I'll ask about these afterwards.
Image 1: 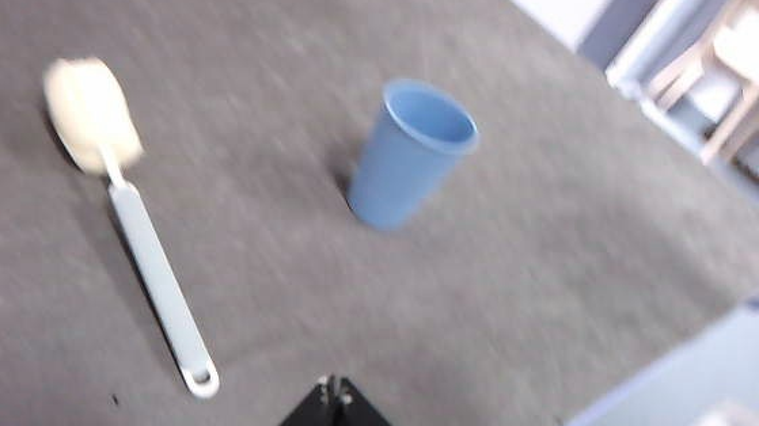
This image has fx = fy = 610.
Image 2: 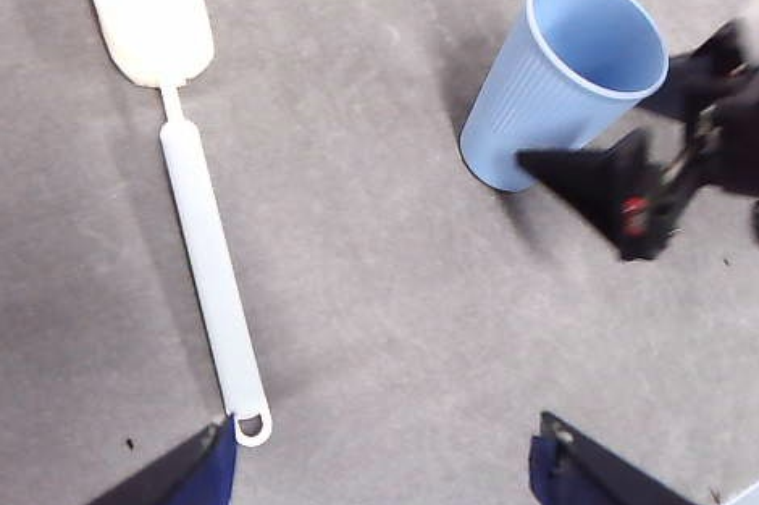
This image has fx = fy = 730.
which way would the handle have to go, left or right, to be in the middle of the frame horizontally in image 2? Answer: right
